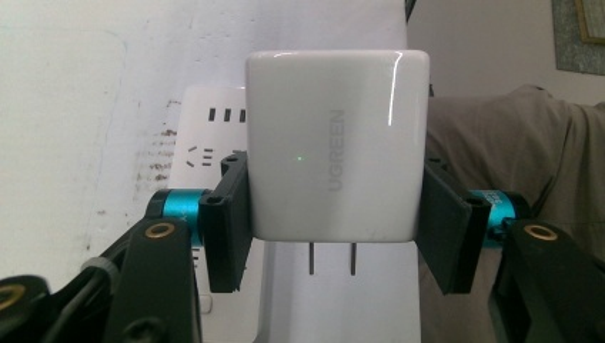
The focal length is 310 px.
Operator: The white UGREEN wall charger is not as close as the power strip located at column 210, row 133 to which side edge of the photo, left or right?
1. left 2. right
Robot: 1
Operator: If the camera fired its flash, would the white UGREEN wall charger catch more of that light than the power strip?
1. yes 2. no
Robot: 1
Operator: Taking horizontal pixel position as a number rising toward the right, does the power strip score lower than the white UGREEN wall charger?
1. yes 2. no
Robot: 1
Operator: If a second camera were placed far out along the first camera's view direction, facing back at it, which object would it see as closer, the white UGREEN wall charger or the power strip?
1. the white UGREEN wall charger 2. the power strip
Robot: 2
